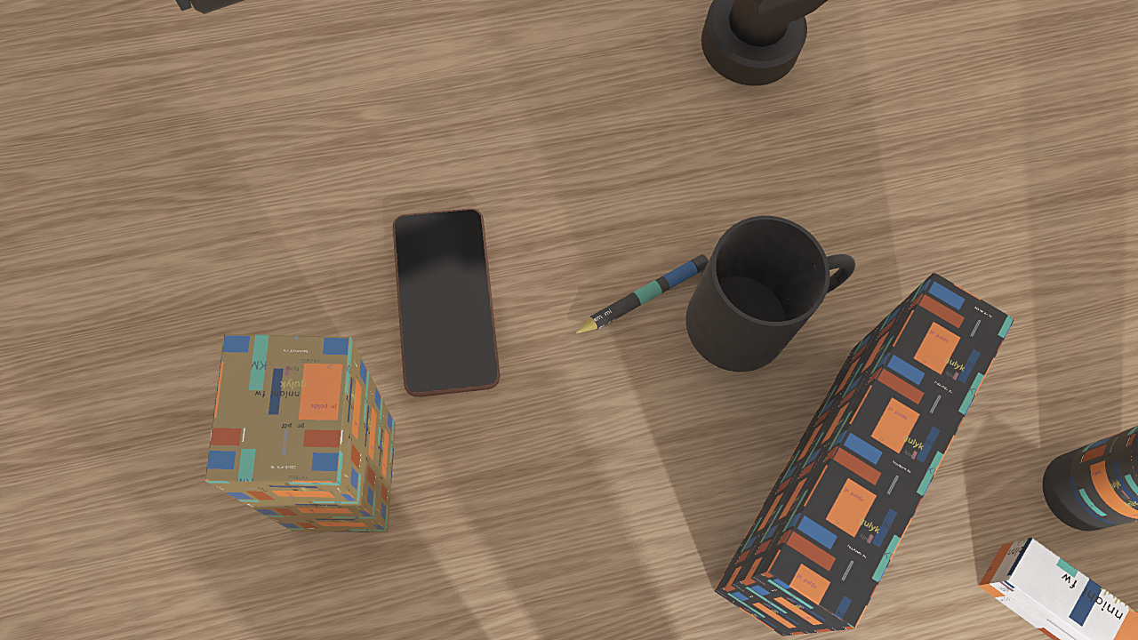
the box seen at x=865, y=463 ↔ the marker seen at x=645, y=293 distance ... 24.7 cm
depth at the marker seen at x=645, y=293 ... 77.1 cm
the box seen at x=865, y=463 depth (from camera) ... 58.0 cm
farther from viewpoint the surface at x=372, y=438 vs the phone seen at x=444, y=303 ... the phone seen at x=444, y=303
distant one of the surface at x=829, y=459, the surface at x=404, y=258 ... the surface at x=404, y=258
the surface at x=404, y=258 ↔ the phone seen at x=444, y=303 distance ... 5.0 cm
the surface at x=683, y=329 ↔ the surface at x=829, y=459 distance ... 21.9 cm
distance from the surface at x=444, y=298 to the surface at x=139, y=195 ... 26.5 cm
